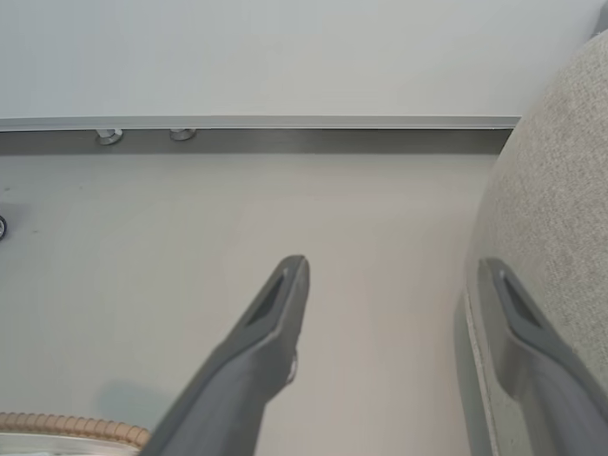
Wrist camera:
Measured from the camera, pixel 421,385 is 397 mm away.
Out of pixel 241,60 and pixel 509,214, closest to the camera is pixel 509,214.
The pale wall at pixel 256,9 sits 463 mm from the camera.
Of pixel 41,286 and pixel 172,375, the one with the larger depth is pixel 41,286.
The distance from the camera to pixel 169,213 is 588 mm.
